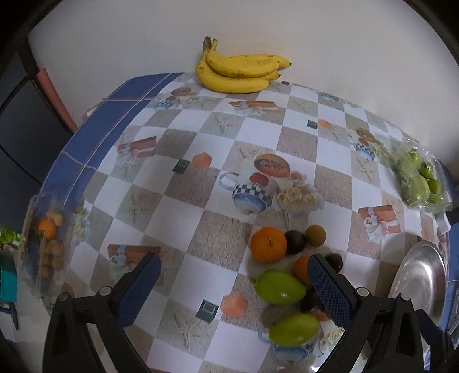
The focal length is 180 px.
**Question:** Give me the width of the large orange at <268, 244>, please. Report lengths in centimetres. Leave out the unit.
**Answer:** 3.9

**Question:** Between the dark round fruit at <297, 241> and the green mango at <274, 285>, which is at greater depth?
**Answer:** dark round fruit

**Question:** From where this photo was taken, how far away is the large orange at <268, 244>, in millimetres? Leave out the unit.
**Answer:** 171

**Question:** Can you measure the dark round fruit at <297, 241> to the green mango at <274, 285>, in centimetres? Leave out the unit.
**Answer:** 5.6

